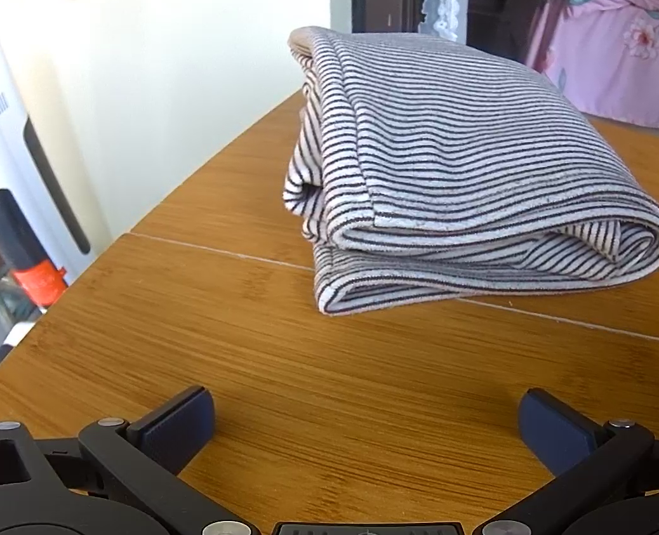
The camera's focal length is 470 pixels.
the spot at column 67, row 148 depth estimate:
0.727 meters
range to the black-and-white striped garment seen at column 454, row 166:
0.188 meters
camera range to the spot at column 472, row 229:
0.175 meters
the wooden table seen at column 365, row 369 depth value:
0.172 meters
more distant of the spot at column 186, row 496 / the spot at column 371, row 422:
the spot at column 371, row 422
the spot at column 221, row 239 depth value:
0.241 meters
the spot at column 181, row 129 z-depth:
0.643 meters
